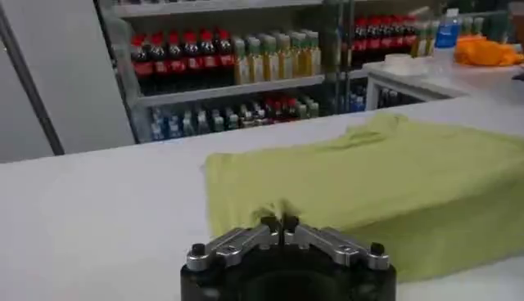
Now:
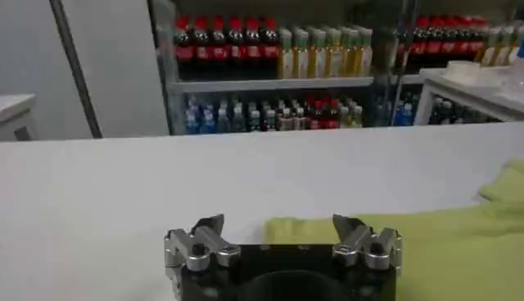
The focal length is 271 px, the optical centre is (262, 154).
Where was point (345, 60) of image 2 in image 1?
[296, 61]
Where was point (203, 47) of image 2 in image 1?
[161, 62]
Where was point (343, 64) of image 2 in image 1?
[295, 65]
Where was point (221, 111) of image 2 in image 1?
[186, 121]
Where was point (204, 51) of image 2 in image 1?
[162, 66]
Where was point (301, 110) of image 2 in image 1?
[262, 111]
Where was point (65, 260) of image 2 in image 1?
[43, 254]
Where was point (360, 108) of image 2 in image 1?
[317, 104]
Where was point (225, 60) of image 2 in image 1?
[184, 72]
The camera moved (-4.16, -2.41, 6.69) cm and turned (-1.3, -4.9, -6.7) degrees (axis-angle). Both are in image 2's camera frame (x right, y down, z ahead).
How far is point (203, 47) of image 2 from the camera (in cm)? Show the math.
In image 1: (161, 62)
Lens distortion: small
With the camera's turn undone = (161, 62) rotated by (1.3, 4.9, 6.7) degrees = (197, 48)
Disparity in x = 197 - 203 = -6 px, too small to triangulate
Depth by eye ≈ 110.2 cm
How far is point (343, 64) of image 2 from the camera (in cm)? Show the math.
In image 1: (295, 65)
Lens distortion: small
With the camera's turn undone = (295, 65) rotated by (1.3, 4.9, 6.7) degrees = (330, 63)
Disparity in x = 330 - 343 = -13 px
Pixels from centre = 330 - 262 = 68 px
Depth = (focal length × move right - pixels from centre × move ahead) / disparity = (271 × (-4.16) - 68 × 6.69) / (-13) = (-1127.36 - 454.92) / (-13) = -1582.28 / (-13) = 121.7 cm
